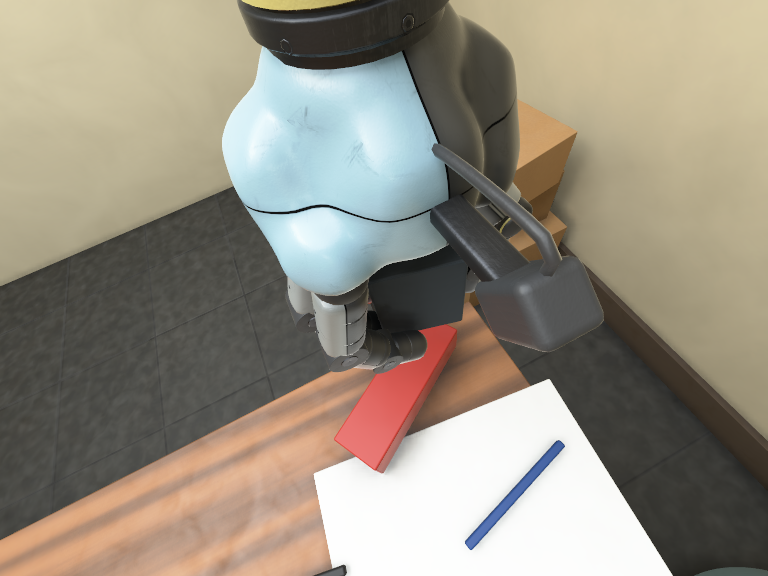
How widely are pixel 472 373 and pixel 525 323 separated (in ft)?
1.071

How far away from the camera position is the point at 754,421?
2.828 feet

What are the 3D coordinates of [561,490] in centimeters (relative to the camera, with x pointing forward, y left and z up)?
(31.4, -16.5, -18.8)

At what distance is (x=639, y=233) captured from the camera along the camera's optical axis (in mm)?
923

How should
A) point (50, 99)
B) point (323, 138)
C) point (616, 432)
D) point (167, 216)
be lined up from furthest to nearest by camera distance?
point (167, 216)
point (50, 99)
point (616, 432)
point (323, 138)

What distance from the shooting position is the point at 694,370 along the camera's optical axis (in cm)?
95.8

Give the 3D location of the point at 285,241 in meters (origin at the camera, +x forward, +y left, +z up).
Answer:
(0.115, 0.033, 0.016)

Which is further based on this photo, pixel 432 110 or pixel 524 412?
pixel 524 412

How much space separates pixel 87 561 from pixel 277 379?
91.6 centimetres

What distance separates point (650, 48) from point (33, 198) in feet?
7.363

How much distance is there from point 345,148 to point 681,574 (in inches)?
50.90

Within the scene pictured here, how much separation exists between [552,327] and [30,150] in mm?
2030

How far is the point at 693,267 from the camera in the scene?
828 millimetres

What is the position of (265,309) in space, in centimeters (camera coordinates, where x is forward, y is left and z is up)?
(141.7, 49.5, -9.0)

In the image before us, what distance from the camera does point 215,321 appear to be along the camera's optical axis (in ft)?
4.669

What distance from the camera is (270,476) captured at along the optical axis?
0.359 metres

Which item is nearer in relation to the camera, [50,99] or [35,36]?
[35,36]

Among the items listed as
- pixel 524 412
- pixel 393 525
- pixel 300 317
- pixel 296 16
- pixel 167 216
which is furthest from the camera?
pixel 167 216

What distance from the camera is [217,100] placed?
59.76 inches

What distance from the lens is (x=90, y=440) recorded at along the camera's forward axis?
1.237m

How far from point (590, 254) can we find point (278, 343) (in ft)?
3.825

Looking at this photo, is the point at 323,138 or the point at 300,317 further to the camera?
the point at 300,317

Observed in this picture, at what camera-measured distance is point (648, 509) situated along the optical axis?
2.991ft
